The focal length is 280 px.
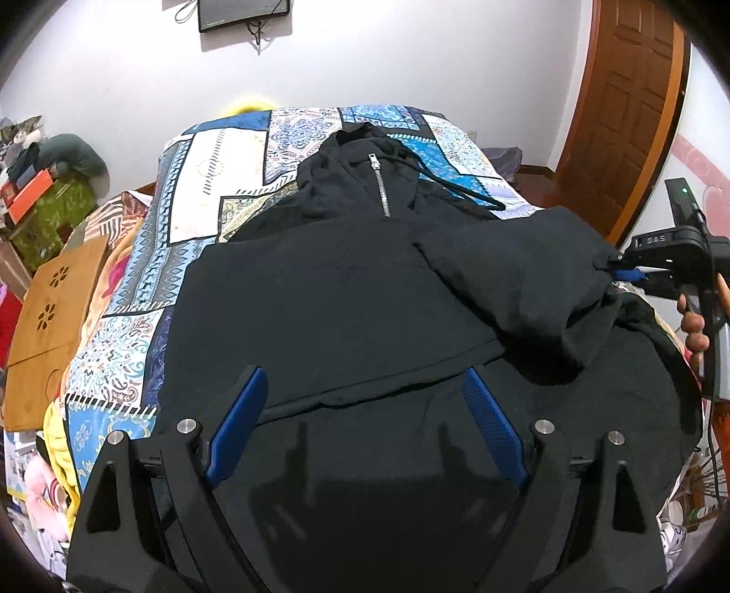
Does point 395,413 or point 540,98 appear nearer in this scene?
point 395,413

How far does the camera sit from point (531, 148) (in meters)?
1.588

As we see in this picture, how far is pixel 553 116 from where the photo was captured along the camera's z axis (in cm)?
137.8

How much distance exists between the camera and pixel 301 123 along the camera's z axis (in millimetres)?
550

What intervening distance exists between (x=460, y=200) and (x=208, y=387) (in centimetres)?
37.3

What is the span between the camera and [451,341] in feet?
0.750

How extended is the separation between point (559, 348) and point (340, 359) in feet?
0.574

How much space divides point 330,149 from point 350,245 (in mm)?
199

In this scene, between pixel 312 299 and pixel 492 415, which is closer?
pixel 492 415

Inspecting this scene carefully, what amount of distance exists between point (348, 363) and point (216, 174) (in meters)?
0.428

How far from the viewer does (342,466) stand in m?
0.162

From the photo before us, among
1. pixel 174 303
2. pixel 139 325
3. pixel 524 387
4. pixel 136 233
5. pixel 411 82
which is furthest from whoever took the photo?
pixel 411 82

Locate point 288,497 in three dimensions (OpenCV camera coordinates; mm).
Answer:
(-51, 135, 145)

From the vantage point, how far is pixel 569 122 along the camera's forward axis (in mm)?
1351

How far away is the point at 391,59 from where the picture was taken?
39.58 inches

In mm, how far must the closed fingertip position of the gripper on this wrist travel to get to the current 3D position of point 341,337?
100

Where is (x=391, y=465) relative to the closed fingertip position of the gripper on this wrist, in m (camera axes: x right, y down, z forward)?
(0.017, 0.080, 0.031)

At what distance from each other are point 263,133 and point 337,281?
1.537 feet

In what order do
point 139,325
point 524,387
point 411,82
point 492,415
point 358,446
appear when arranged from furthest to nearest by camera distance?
point 411,82
point 139,325
point 524,387
point 358,446
point 492,415

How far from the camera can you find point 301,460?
164 mm

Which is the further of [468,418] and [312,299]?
[312,299]

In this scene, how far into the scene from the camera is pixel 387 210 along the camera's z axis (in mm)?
324

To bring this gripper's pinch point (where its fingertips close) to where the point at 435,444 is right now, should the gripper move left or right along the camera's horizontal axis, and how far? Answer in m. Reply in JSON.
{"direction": "right", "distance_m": 0.049}

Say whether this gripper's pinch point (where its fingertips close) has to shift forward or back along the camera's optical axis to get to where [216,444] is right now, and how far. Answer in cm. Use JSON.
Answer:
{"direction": "back", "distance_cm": 6.7}

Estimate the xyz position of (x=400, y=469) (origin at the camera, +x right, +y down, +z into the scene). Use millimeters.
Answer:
(23, 117, 160)

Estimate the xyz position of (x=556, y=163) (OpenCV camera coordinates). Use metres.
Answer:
(1.486, -1.016, 1.640)

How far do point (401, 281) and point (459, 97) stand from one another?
153.6 cm
